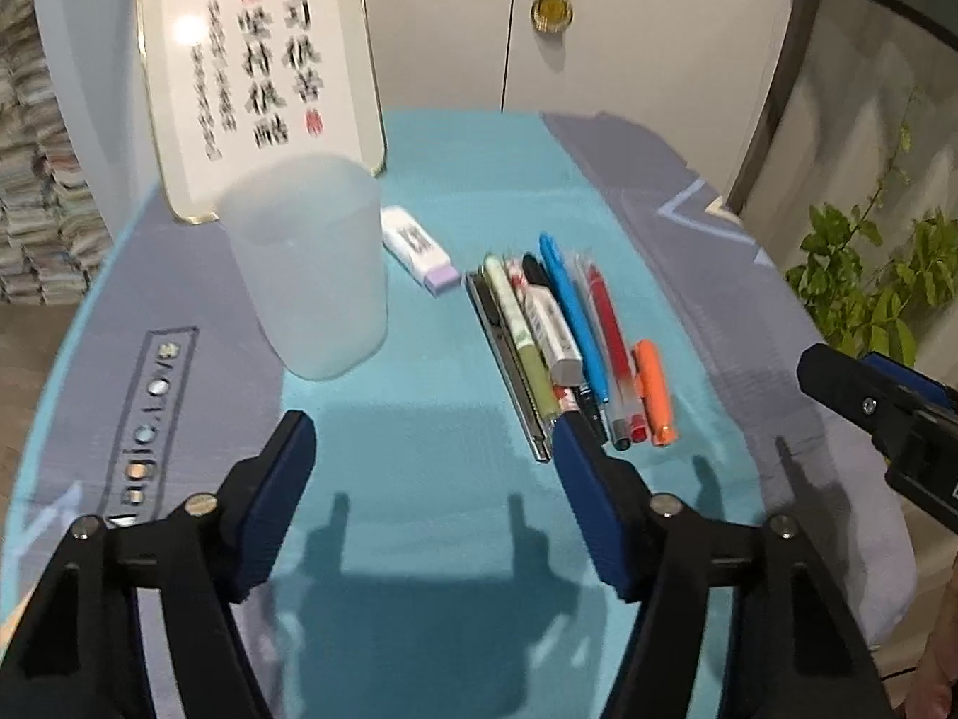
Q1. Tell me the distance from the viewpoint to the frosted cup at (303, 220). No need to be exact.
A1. about 21 cm

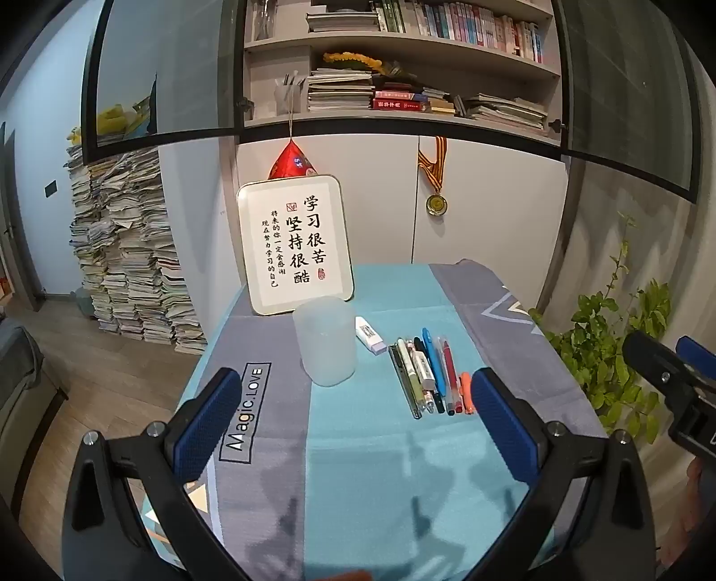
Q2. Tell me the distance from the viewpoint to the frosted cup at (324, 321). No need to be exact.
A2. about 35 cm

